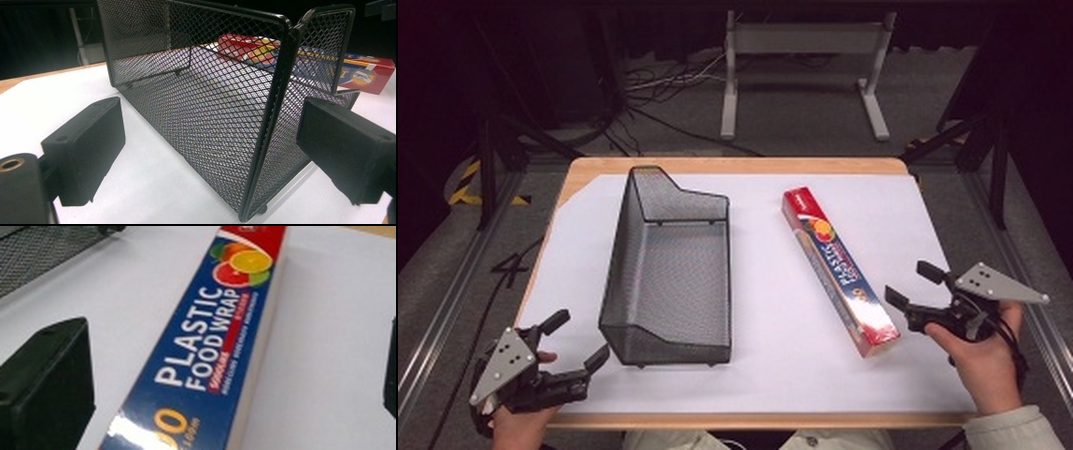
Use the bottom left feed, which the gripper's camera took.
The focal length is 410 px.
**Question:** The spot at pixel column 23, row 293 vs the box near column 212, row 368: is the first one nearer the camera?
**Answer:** no

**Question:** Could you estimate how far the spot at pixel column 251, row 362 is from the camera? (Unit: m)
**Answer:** 0.216 m

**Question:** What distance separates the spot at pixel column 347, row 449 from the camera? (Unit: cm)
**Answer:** 23.4 cm

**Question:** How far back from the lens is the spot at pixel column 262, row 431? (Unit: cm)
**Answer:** 24.4 cm

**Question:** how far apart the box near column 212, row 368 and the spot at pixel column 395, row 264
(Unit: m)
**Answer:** 0.259 m

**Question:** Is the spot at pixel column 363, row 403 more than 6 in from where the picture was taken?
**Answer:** yes

